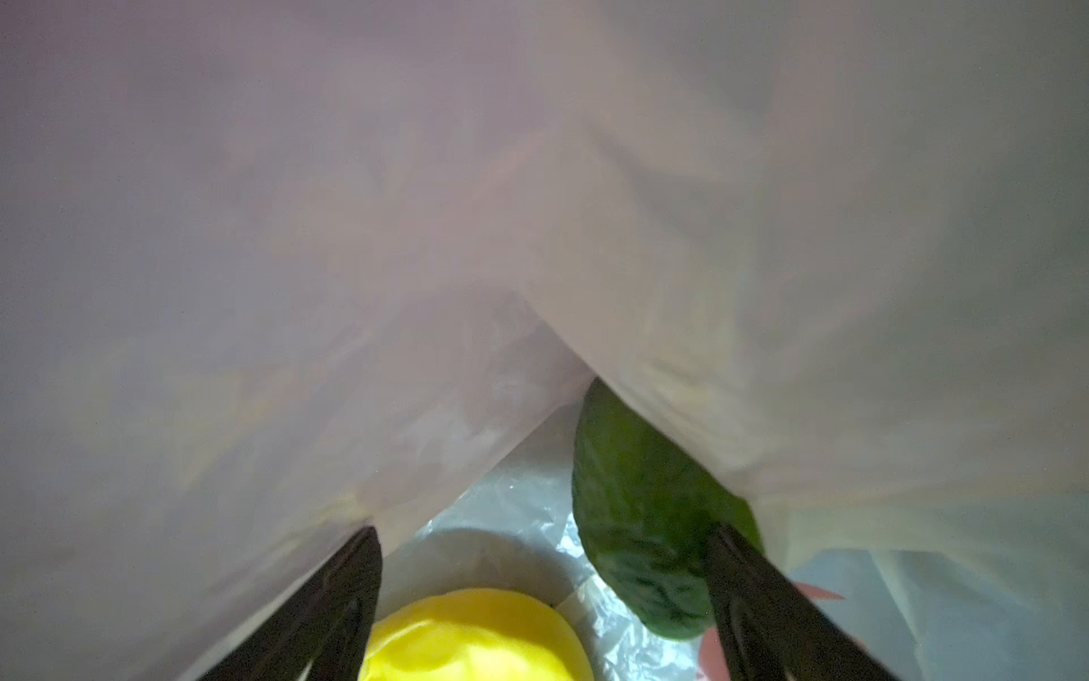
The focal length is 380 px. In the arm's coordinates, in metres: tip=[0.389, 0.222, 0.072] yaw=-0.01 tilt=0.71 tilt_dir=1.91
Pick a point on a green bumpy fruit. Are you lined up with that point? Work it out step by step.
Green bumpy fruit: pixel (652, 504)
Going straight down, the gripper lands at: (575, 497)
Gap right in the image ≈ 0.029 m
Gap up in the image ≈ 0.009 m
Image right, in the arm's axes = (cos(yaw), sin(yaw)) = (cos(-0.01), sin(-0.01)) = (1.000, -0.010)
Image up, in the arm's axes = (-sin(yaw), cos(yaw)) = (0.010, 1.000)
Move = gap right · image right + gap up · image up = 0.029 · (1.000, -0.010) + 0.009 · (0.010, 1.000) = (0.029, 0.009) m
Target = tip + move = (0.389, 0.222) + (0.029, 0.009) = (0.418, 0.231) m
Distance to move = √(0.029² + 0.009²) = 0.030 m
Lined up (within 0.02 m)? 0.030 ≥ 0.02, so no
